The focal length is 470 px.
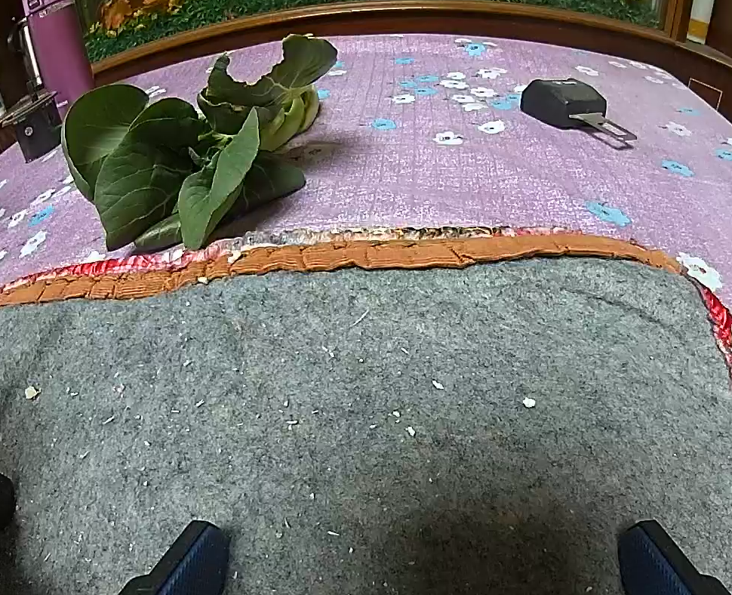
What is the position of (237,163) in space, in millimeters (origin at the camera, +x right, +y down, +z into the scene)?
(-53, -57, 184)

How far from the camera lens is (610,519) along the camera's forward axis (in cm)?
9.9

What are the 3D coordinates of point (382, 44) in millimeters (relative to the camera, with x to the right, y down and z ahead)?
(11, -303, 496)

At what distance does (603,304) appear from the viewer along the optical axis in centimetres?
15.1

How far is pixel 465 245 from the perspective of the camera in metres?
0.169

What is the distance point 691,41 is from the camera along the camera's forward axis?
1012 millimetres

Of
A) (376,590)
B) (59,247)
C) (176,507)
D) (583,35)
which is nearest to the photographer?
(376,590)

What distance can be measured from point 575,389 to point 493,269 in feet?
0.176

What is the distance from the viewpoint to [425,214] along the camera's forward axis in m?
0.208

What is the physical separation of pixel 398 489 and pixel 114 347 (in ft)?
0.399

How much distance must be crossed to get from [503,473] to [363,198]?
0.485ft

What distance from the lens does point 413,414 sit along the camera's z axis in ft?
0.427

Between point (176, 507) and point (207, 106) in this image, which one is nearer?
point (176, 507)

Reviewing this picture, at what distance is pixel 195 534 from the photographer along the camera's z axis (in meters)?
0.096

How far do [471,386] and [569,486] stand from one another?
0.042 meters

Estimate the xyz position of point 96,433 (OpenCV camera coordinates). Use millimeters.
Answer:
(-94, 41, 136)

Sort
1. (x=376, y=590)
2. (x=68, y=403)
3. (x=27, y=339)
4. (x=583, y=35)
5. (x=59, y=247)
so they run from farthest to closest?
(x=583, y=35) → (x=59, y=247) → (x=27, y=339) → (x=68, y=403) → (x=376, y=590)

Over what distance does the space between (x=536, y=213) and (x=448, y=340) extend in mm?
102

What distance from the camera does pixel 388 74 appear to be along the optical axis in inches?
16.05

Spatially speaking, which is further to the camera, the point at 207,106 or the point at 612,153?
the point at 612,153

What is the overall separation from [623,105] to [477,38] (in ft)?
0.765

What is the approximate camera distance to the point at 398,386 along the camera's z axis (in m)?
0.138

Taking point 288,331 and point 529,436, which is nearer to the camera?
point 529,436
